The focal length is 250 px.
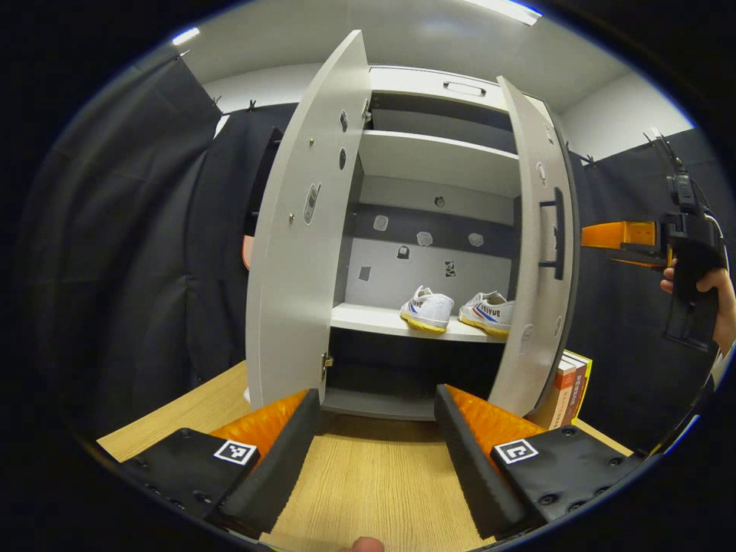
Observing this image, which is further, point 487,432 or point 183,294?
point 183,294

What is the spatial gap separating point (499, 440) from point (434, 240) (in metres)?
0.680

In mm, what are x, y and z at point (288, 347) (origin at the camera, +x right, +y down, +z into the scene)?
(-90, 92, 257)

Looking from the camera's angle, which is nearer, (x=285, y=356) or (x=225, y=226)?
(x=285, y=356)

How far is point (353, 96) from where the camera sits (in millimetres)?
330

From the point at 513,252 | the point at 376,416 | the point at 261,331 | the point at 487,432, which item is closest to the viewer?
the point at 487,432

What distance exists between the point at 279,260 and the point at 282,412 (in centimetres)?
15.2

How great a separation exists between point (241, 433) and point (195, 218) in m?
0.989

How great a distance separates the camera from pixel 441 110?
0.507 meters

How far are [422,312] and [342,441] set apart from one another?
17.21 inches

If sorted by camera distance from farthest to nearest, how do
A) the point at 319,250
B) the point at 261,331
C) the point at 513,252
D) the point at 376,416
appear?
the point at 513,252
the point at 376,416
the point at 319,250
the point at 261,331

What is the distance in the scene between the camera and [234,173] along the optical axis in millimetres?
868

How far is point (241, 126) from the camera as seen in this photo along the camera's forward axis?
861mm

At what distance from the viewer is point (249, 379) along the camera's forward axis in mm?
189

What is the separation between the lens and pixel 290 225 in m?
0.229

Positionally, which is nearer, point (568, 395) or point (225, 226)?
point (568, 395)

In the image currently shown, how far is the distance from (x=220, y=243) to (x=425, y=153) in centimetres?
84.6

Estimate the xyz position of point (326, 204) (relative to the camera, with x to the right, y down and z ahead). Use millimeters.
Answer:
(-60, -117, 338)

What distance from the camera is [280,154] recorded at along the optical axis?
192 mm

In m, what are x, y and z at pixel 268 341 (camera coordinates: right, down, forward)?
(-0.092, 0.068, 0.206)

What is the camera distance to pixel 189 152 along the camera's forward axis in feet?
2.219

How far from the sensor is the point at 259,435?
80 mm

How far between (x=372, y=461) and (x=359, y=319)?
1.284ft
